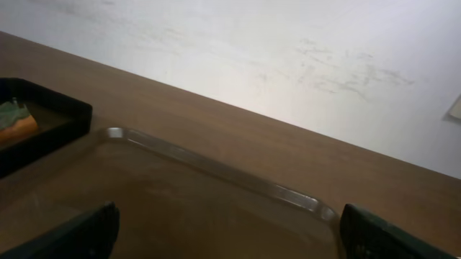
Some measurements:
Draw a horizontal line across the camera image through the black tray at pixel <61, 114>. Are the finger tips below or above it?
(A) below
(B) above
(A)
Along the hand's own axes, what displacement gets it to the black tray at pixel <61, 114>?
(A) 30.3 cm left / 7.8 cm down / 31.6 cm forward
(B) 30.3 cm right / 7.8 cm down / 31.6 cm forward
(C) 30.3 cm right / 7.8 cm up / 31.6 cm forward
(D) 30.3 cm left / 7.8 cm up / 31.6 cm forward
(A)
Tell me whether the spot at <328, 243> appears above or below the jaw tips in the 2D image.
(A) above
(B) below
(B)
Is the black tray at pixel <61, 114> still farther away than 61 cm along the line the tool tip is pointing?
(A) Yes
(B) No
(B)
